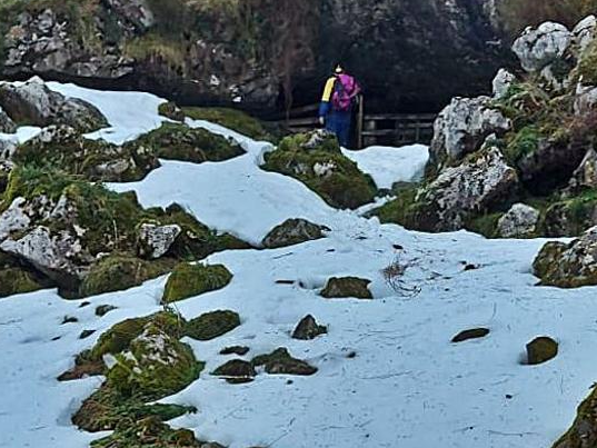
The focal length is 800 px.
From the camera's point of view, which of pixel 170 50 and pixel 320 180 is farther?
pixel 170 50

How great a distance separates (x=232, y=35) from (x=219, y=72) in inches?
32.4

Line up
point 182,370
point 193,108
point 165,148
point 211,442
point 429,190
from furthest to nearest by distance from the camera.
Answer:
point 193,108 → point 165,148 → point 429,190 → point 182,370 → point 211,442

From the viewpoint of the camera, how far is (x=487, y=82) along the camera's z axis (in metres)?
16.6

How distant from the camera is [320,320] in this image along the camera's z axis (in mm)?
6157

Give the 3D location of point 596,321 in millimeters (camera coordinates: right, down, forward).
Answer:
(1938, 638, 5112)

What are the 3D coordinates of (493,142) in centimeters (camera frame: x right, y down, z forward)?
(241, -100, 977)

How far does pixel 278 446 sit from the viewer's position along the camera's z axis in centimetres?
440

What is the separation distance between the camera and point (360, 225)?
9.43m

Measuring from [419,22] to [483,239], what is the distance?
906cm

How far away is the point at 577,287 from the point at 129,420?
10.9 feet

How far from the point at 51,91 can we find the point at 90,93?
1.26 metres

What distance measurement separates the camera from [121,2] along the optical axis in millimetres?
16055

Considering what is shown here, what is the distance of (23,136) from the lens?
11.9 meters

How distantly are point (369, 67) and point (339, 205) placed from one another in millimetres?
7038

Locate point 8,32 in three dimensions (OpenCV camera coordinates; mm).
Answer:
(-5359, -3548, 15258)

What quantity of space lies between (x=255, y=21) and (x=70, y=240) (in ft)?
30.6

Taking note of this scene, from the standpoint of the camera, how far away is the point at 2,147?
11.3 meters

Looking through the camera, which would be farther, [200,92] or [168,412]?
[200,92]

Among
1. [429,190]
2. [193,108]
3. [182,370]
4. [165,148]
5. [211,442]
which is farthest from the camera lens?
[193,108]

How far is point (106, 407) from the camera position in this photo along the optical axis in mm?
5200

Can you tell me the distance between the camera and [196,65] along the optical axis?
53.1 feet
